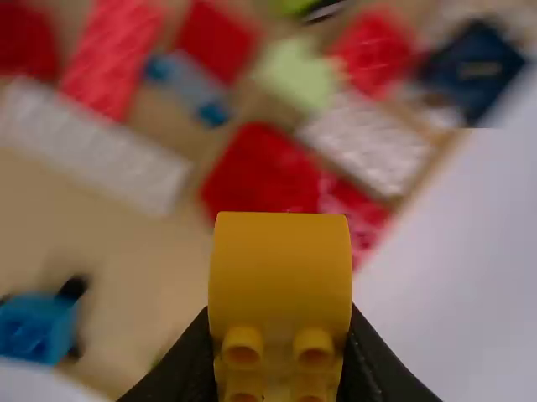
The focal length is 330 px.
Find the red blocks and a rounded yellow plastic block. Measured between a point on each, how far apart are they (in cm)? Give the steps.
Red blocks: pixel (261, 176), depth: about 17.2 cm
Rounded yellow plastic block: pixel (281, 271), depth: about 7.6 cm
Difference in the image plane: about 3.2 cm
Depth difference = 17.2 - 7.6 = 9.6 cm
Straight-line distance = sqrt(difference in the image plane^2 + depth difference^2) = sqrt(3.2^2 + 9.6^2) = 10.1 cm
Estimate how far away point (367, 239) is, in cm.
18.2
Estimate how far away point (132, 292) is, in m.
0.206
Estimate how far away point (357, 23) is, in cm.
15.9
